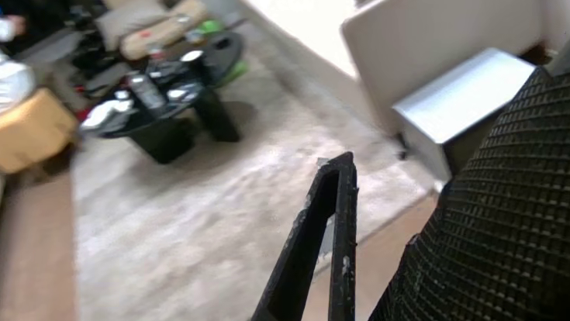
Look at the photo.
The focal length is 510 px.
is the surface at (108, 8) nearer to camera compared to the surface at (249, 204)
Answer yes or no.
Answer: no
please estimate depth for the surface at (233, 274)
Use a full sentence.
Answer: The surface at (233, 274) lies at roughly 2.16 metres from the camera.
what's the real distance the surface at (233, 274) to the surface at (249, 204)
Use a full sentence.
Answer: The surface at (233, 274) and the surface at (249, 204) are 0.42 metres apart.
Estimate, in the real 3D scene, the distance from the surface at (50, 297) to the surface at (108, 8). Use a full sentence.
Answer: The vector from the surface at (50, 297) to the surface at (108, 8) has a length of 2.30 metres.
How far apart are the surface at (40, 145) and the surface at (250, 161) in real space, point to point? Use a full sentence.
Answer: The 3D distance between the surface at (40, 145) and the surface at (250, 161) comes to 1.69 metres.
